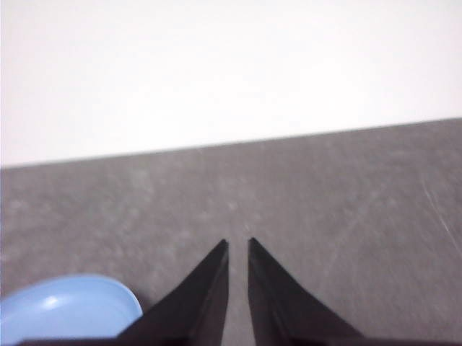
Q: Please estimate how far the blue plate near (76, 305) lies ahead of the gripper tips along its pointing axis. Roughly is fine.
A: About 0.17 m
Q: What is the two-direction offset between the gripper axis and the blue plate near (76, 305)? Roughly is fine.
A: 0.17 m to the left, then 0.19 m down
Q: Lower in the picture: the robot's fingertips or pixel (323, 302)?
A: Pixel (323, 302)
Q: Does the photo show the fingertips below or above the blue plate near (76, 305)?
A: Above
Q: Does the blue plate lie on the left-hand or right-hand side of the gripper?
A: Left
